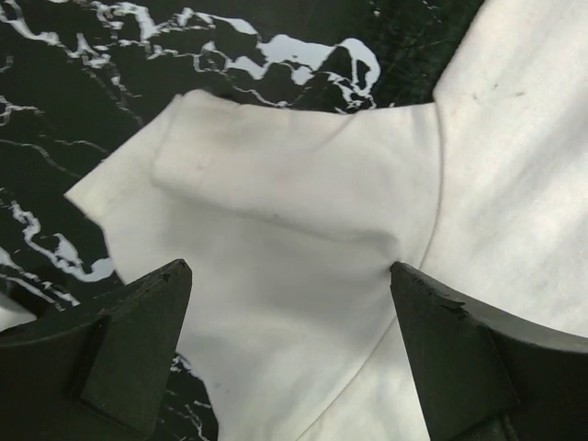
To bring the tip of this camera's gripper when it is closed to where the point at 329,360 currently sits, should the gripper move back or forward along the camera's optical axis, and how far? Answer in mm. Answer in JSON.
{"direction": "forward", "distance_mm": 34}

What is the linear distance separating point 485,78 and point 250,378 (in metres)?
0.183

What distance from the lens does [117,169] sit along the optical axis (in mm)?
182

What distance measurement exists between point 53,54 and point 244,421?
8.92 inches

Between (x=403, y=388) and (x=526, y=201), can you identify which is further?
(x=403, y=388)

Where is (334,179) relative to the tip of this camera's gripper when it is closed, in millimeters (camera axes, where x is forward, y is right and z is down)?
(0, 18, -38)

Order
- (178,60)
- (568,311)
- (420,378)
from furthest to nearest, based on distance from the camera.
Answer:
(178,60) > (568,311) > (420,378)

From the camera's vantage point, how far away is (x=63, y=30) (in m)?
0.176

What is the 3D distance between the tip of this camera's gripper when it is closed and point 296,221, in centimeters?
2.2

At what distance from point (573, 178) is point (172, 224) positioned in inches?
6.89

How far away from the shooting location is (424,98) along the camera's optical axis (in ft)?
0.450

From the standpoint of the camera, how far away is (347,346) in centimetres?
17.8

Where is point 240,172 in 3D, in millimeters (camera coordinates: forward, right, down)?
(159, -24, -23)

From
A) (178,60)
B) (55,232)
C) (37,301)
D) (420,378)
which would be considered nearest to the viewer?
(420,378)

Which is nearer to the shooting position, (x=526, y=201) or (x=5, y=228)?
(x=526, y=201)

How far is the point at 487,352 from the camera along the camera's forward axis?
0.254 ft

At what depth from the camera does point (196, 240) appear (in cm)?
18.6

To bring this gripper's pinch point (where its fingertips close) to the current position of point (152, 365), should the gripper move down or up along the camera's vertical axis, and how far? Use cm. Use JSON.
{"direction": "down", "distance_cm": 2.3}

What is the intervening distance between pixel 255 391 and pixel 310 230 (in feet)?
0.349

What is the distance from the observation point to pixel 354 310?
171mm

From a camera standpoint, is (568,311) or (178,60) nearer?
(568,311)

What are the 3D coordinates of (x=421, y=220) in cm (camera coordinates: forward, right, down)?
(14.6, 5.1, -0.2)

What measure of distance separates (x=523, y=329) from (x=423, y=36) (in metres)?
0.107

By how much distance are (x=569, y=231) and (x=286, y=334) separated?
13.2 centimetres

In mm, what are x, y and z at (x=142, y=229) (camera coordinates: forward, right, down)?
(193, -82, 3)

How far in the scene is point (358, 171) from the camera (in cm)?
14.7

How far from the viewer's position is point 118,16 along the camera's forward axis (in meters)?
0.165
